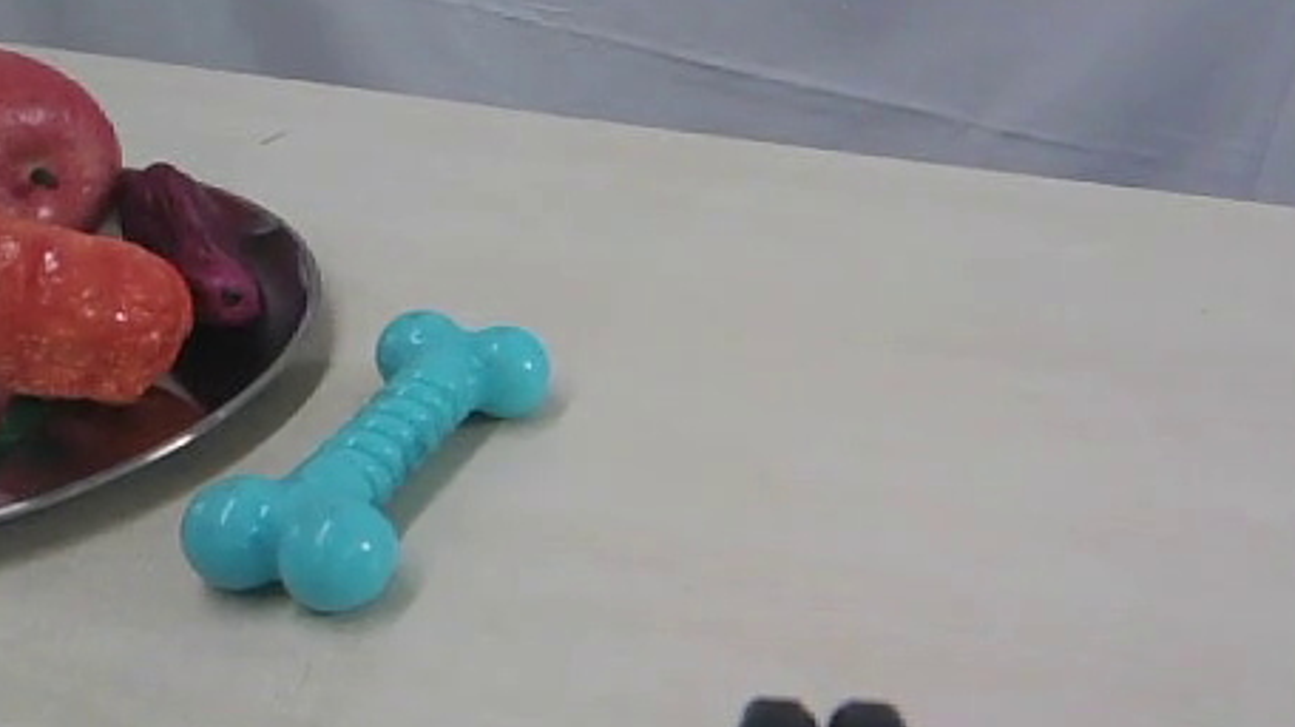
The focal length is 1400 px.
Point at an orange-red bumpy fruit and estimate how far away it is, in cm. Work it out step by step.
Pixel: (26, 308)
Endpoints: (27, 392), (58, 228)
Size in the image = √((58 − 27)² + (392 − 228)²) = 167 px
Actual size ≈ 5.1 cm
Depth = focal length × actual size ÷ size in the image = 1400 × 5.1 ÷ 167 = 42.8 cm
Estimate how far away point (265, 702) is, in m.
0.362
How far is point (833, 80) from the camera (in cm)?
105.4
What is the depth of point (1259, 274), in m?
0.597
